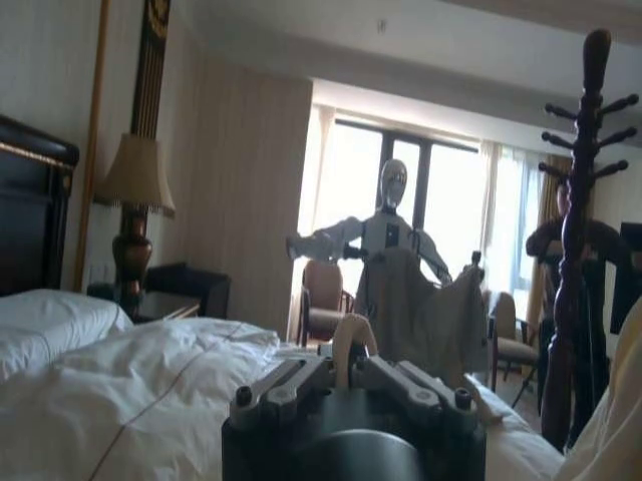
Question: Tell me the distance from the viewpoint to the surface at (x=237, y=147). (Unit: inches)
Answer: ~136.4 inches.

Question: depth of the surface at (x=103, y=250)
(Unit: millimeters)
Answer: ~2002 millimeters.

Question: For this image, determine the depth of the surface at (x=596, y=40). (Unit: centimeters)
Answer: ~130.2 centimeters.

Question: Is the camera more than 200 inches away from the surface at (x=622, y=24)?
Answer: Nope.

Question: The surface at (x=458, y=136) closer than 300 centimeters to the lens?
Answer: Nope.

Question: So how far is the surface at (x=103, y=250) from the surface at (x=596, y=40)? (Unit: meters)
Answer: ~2.636 meters.

